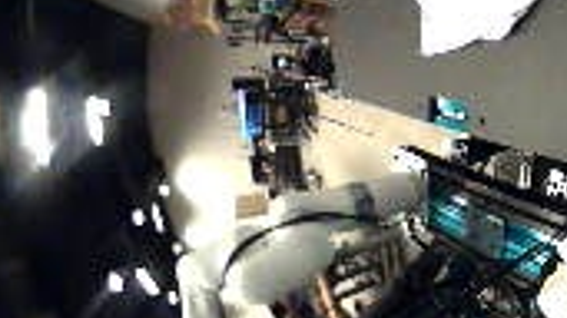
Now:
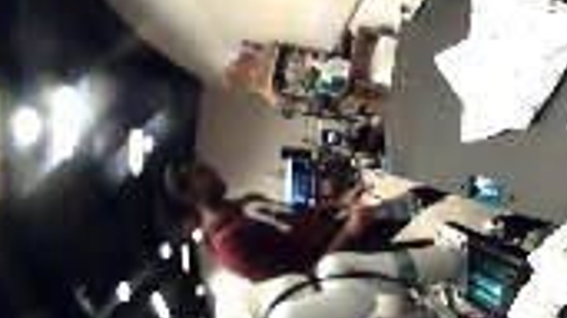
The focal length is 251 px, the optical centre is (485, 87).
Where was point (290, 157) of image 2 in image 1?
[241, 88]
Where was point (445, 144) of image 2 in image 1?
[401, 57]
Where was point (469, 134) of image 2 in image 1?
[430, 45]
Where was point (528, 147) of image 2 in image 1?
[504, 64]
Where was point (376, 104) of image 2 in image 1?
[324, 20]
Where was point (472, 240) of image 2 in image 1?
[433, 165]
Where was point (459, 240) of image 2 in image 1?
[418, 165]
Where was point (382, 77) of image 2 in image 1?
out of view
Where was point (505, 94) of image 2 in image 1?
out of view
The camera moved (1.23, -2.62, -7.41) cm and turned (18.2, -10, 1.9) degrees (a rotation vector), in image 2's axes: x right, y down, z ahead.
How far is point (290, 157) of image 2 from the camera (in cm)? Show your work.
In image 1: (241, 88)
Lens distortion: too large to triangulate
Estimated depth ≈ 358.4 cm
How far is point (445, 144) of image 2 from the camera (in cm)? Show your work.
In image 1: (401, 57)
Lens distortion: small
Corrected for the turn = (401, 57) rotated by (-18.2, 10, -1.9) degrees = (447, 139)
Disparity in y = 139 - 144 = -5 px, too small to triangulate
Estimated depth ≈ 56.5 cm
